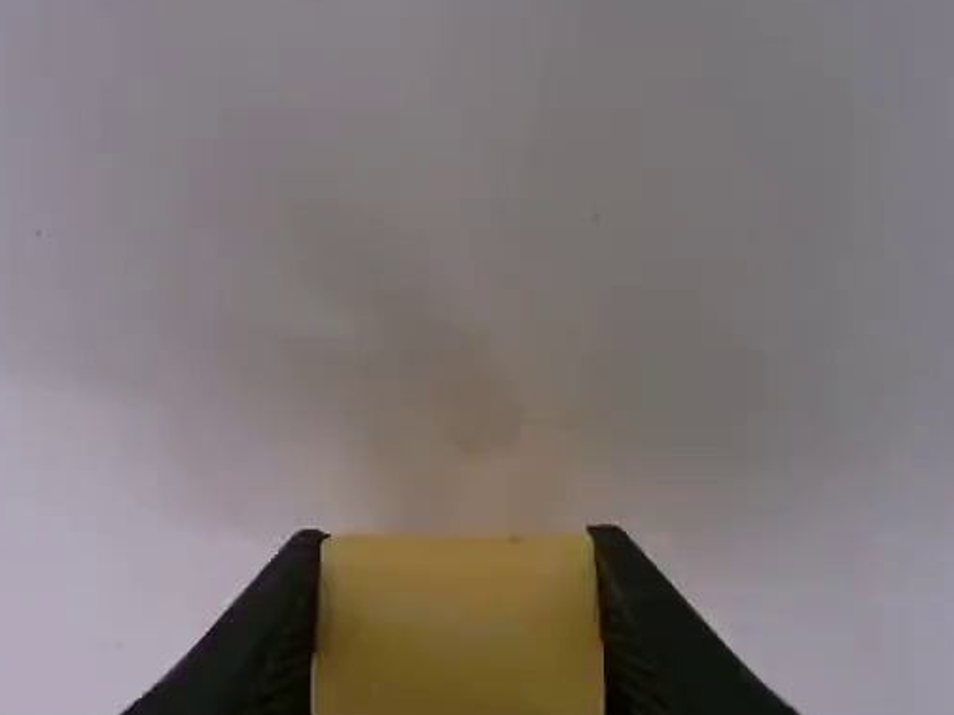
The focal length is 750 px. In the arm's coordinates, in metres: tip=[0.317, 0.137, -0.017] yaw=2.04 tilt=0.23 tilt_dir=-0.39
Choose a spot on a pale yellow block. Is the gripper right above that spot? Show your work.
Pale yellow block: at (449, 638)
Spot straight below the gripper: (467, 570)
Gap right in the image ≈ 0.001 m
Gap up in the image ≈ 0.006 m (measured parallel to the ground, though from here the point appears below the landing spot)
Image right, in the arm's axes = (cos(yaw), sin(yaw)) = (cos(2.04), sin(2.04)) = (-0.452, 0.892)
Image up, in the arm's axes = (-sin(yaw), cos(yaw)) = (-0.892, -0.452)
Move = gap right × image right + gap up × image up = 0.001 × (-0.452, 0.892) + 0.006 × (-0.892, -0.452) = (-0.006, -0.002) m
Goal = tip + move = (0.317, 0.137) + (-0.006, -0.002) = (0.311, 0.135) m
Length of the move = √((-0.006)² + (-0.002)²) = 0.006 m
Lined up (within 0.02 m)? 0.006 < 0.02, so yes
